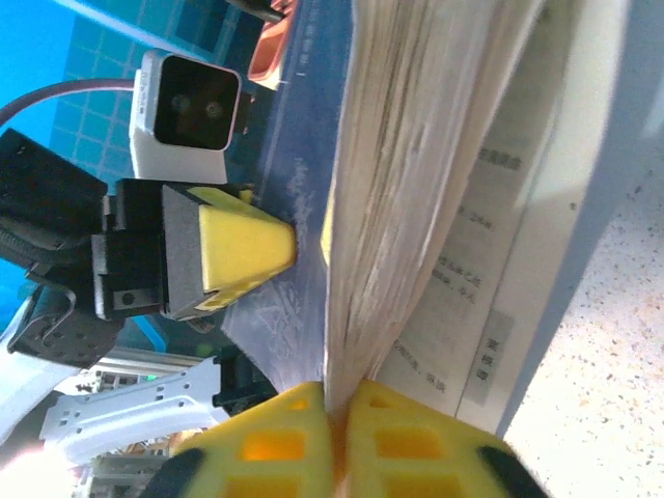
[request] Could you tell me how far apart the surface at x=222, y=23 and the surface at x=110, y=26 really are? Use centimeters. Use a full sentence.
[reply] In the real scene, the surface at x=222, y=23 and the surface at x=110, y=26 are separated by 14.1 centimetres, point to point.
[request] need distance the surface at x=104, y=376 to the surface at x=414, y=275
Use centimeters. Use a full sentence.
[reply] A string stretched from the surface at x=104, y=376 to the surface at x=414, y=275 would measure 68.5 centimetres.
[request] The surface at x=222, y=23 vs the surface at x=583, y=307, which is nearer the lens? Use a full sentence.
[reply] Between the surface at x=222, y=23 and the surface at x=583, y=307, the one more in the foreground is the surface at x=583, y=307.
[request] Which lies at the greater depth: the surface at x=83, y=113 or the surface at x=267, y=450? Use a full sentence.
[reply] Ranking the surface at x=83, y=113 and the surface at x=267, y=450 by depth, the farther comes out as the surface at x=83, y=113.
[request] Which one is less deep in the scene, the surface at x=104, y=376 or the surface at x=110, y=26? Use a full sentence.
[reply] Comparing how far the surface at x=104, y=376 and the surface at x=110, y=26 are from the camera, the nearer is the surface at x=110, y=26.
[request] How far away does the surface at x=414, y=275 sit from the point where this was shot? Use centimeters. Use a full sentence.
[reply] Seen from the camera, the surface at x=414, y=275 lies at a depth of 9.8 centimetres.
